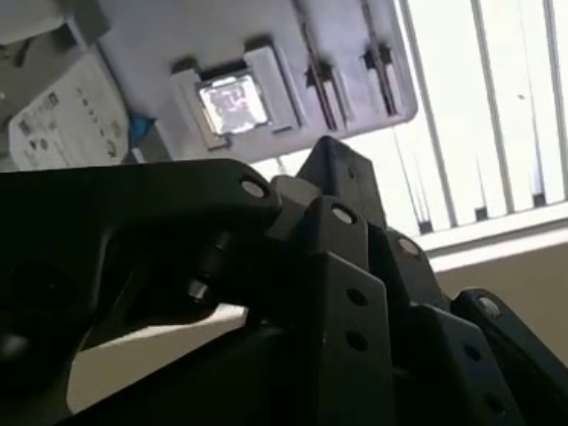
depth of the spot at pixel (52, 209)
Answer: I'd say 0.084 metres.
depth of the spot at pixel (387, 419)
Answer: I'd say 0.072 metres.
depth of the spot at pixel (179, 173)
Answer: I'd say 0.105 metres.
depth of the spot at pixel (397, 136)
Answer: I'd say 0.384 metres.
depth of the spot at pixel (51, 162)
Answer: I'd say 0.289 metres.
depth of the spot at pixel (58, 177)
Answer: I'd say 0.090 metres.
